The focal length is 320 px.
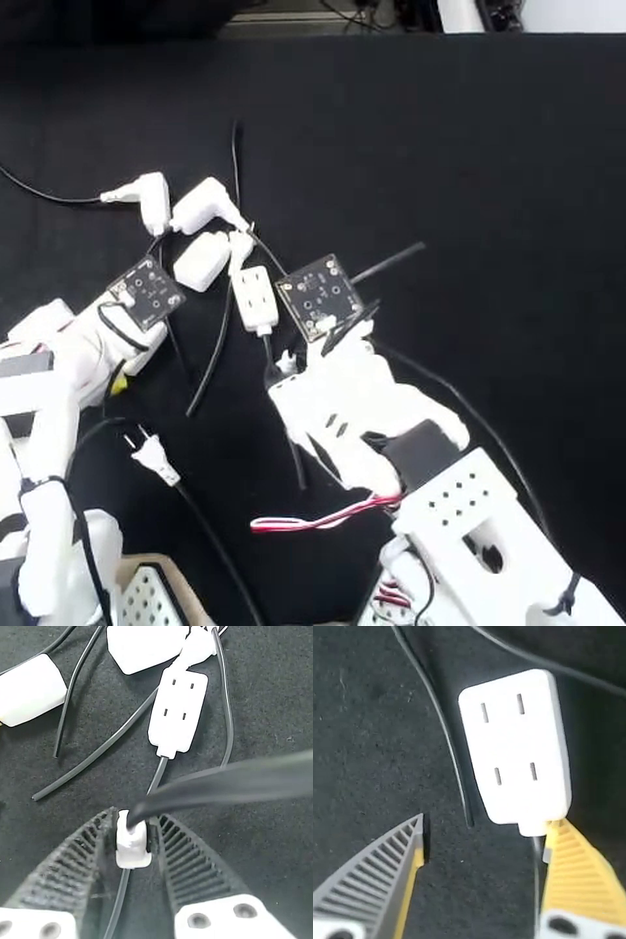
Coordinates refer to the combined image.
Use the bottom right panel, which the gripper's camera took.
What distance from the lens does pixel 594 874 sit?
8.9 centimetres

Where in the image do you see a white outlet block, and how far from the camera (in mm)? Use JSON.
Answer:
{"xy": [515, 748], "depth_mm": 105}

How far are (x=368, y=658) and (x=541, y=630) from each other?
0.079 meters

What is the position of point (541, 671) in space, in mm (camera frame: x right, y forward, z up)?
(22, 98, 33)

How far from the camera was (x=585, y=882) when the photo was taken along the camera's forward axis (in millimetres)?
88

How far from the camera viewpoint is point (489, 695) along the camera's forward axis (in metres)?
0.104

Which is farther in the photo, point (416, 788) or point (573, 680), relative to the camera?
point (416, 788)

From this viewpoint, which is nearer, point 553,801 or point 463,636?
point 553,801

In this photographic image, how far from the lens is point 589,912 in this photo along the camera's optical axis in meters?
0.079

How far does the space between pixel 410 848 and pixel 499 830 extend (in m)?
0.047

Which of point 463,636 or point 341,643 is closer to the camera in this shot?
point 463,636

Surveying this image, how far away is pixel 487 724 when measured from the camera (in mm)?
106

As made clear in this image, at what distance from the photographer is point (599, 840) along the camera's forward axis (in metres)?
0.122

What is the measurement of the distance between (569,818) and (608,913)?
0.165ft

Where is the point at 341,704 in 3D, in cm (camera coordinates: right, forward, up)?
(-6.5, 15.6, 3.9)

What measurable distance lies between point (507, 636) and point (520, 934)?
122 millimetres

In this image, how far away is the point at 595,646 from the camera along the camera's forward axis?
0.112m

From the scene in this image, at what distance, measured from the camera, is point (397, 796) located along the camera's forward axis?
0.499ft
